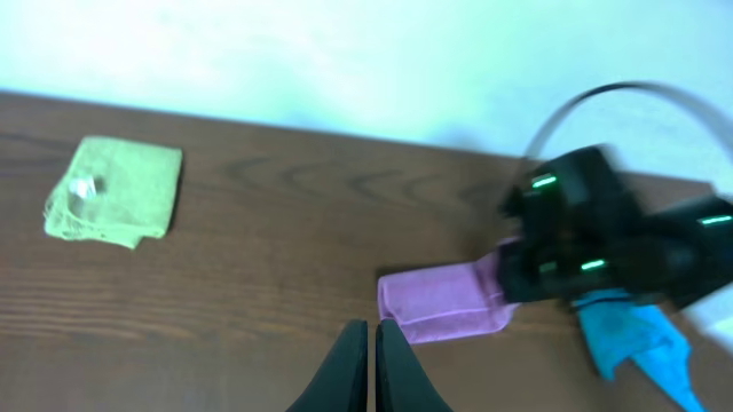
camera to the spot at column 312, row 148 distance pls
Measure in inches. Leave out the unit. 25.3
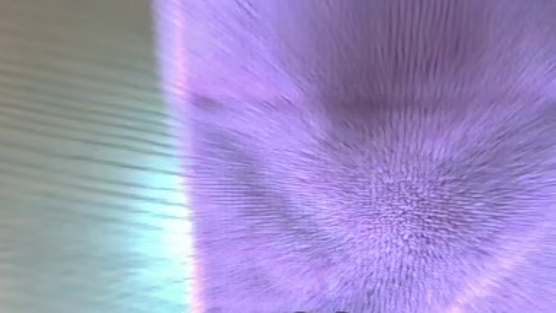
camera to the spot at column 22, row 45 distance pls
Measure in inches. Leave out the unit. 5.7
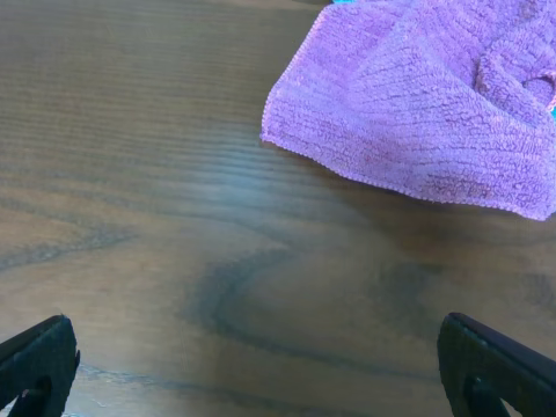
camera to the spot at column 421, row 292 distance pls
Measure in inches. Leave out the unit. 7.5
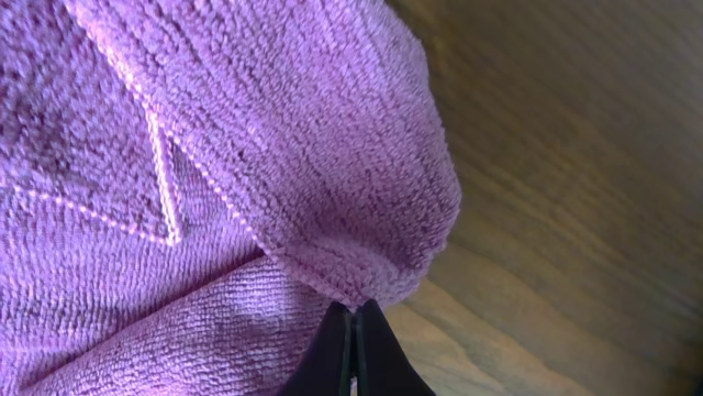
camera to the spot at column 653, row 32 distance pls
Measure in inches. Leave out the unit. 6.3
